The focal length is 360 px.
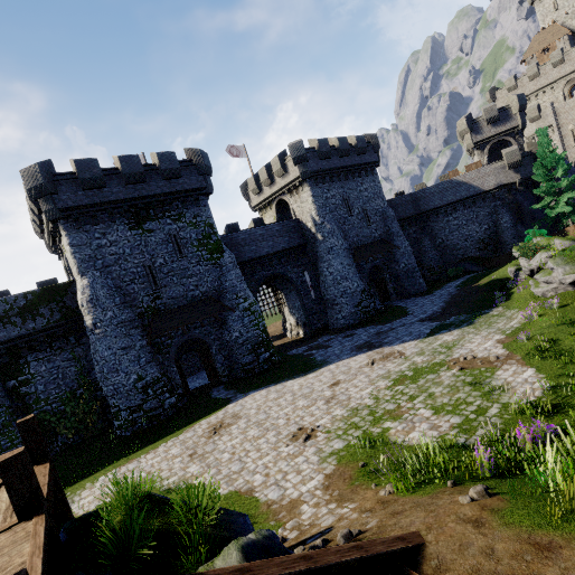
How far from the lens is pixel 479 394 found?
12.6 meters

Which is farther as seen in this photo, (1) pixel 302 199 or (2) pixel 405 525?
(1) pixel 302 199

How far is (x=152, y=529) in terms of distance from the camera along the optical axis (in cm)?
566

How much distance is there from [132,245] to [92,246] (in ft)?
7.76

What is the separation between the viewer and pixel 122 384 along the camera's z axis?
21820 mm

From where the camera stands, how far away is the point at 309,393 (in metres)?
18.0

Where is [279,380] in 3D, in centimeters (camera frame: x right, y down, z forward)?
(-52, 583, 2242)

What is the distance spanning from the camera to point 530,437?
29.5 ft

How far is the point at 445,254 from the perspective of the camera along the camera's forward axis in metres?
42.2

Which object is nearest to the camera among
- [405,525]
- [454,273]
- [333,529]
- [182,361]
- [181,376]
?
[405,525]

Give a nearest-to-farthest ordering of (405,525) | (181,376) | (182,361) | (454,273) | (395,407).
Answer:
(405,525) → (395,407) → (181,376) → (182,361) → (454,273)

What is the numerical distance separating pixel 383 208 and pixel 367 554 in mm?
36101

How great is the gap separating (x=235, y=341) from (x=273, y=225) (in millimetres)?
12297

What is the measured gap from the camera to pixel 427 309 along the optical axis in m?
28.4

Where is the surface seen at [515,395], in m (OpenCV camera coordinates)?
(7.20, 3.41, 11.23)

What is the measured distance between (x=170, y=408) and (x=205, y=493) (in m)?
18.7

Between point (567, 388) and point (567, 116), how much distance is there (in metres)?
52.3

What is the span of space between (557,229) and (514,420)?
33.9 metres

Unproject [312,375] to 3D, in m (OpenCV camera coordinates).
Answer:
(1.47, 5.11, 20.86)

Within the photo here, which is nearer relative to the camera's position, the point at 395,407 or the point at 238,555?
the point at 238,555

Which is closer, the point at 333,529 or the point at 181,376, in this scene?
the point at 333,529

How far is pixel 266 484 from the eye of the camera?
11.4 meters

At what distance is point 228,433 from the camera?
53.7ft
